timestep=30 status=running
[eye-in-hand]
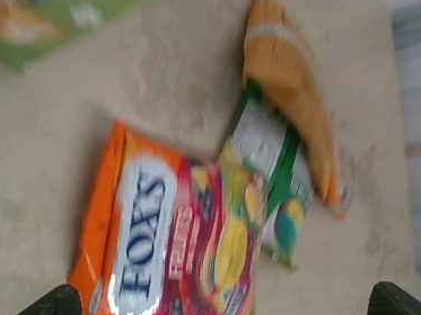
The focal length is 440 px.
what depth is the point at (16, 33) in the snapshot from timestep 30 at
Close to 207 mm.
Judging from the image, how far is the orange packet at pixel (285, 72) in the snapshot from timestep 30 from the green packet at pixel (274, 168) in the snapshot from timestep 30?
85 mm
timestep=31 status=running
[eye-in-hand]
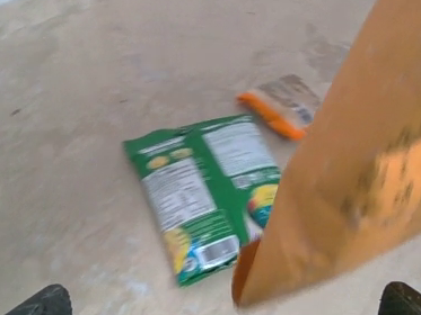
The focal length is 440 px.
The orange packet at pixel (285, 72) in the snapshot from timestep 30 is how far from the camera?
Looks like 364 mm.
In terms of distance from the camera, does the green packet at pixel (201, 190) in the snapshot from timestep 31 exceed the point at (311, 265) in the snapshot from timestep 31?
yes
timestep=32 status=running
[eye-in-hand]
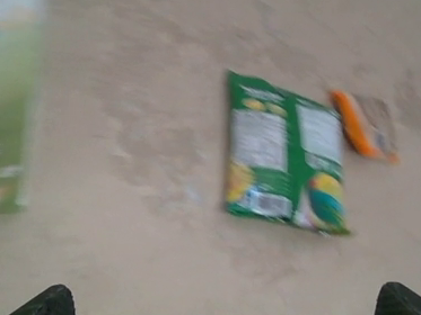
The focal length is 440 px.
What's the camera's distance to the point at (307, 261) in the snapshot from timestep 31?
Roughly 92 mm.
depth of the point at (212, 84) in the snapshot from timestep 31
Depth: 511 mm.
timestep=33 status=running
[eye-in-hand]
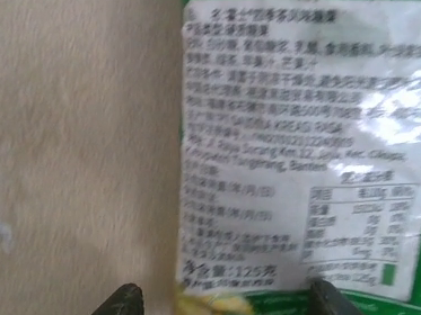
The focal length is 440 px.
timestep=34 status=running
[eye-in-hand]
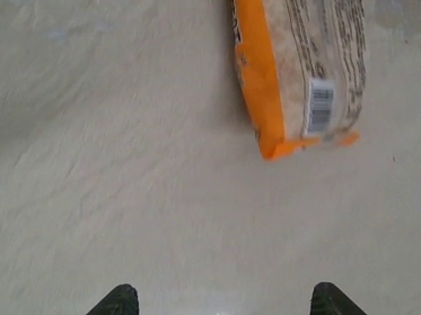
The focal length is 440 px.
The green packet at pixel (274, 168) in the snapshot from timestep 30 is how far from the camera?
Maybe 392 mm.
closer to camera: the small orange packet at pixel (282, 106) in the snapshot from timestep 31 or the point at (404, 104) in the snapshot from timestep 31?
Should be the point at (404, 104) in the snapshot from timestep 31.
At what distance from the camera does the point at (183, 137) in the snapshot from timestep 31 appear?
The point at (183, 137) in the snapshot from timestep 31 sits about 429 mm away.
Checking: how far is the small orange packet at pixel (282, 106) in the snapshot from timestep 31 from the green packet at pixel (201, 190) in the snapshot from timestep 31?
About 140 mm apart.
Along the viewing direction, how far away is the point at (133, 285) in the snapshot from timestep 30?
268 mm, roughly.
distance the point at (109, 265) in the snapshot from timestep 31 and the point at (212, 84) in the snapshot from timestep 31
Best guess: 241 mm.
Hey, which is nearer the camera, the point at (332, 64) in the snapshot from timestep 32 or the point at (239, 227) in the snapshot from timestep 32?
I'd say the point at (239, 227) in the snapshot from timestep 32.
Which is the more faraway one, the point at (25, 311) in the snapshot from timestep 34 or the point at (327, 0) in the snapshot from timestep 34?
The point at (327, 0) in the snapshot from timestep 34, by depth.
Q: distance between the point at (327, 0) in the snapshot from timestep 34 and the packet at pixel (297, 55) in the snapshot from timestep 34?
About 39 mm.
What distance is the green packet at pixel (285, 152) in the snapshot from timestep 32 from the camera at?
Roughly 417 mm.
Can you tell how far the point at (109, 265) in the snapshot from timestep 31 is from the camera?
Estimated at 369 mm.
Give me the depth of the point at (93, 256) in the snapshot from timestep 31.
The depth is 373 mm.
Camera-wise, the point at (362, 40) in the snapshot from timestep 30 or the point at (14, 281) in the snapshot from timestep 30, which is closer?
Closer: the point at (14, 281) in the snapshot from timestep 30
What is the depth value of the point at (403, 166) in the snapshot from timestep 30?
I'd say 771 mm.
